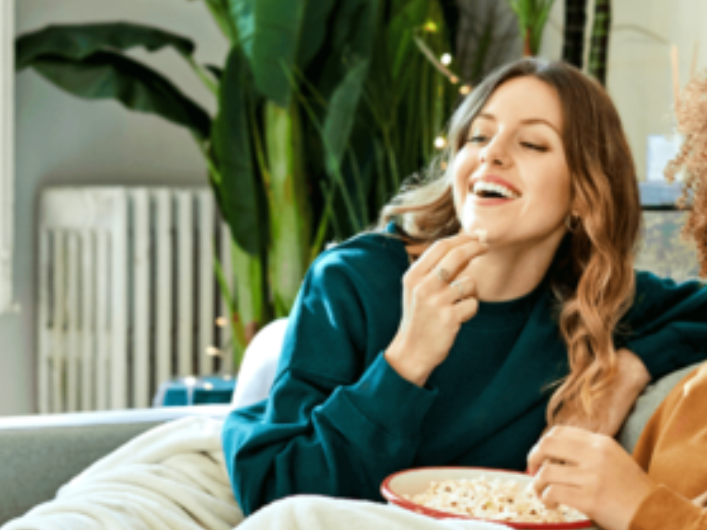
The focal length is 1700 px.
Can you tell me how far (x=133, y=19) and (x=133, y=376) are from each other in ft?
3.07

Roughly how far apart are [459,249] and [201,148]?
2068 mm

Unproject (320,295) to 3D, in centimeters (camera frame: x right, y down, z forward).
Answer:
(-4, 4, 223)

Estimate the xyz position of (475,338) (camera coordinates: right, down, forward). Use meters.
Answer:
(0.16, 0.09, 2.20)

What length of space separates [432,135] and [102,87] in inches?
30.6

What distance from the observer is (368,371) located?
2.07 metres

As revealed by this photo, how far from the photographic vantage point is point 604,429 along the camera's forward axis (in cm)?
210

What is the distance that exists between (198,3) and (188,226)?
0.65 meters

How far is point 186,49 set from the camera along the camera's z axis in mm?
4056

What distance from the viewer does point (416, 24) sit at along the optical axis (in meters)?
3.94

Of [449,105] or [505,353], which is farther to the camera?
[449,105]

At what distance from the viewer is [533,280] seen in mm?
2252

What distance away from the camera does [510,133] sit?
2.18 metres

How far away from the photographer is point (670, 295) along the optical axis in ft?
7.35

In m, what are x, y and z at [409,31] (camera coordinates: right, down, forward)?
(0.12, -0.52, 3.85)

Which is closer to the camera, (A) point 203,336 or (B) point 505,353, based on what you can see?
(B) point 505,353

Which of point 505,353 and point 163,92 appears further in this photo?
point 163,92

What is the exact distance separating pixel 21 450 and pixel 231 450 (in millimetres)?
368

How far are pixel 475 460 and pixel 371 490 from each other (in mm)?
178

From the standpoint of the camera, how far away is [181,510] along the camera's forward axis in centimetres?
213

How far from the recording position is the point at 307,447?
2.06m
